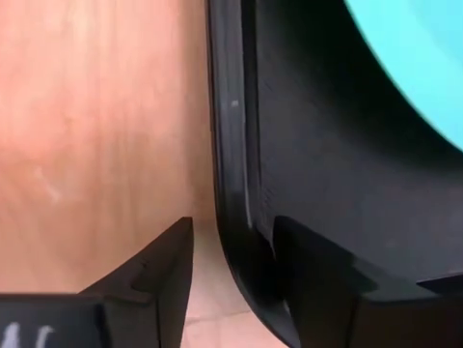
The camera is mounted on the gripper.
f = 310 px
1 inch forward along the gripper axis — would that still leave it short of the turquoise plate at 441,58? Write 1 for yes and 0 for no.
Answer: 0
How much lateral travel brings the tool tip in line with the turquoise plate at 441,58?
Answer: right: 7.0 centimeters
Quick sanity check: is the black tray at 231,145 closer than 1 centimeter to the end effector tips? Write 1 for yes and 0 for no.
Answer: 0
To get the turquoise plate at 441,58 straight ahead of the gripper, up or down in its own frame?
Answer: up
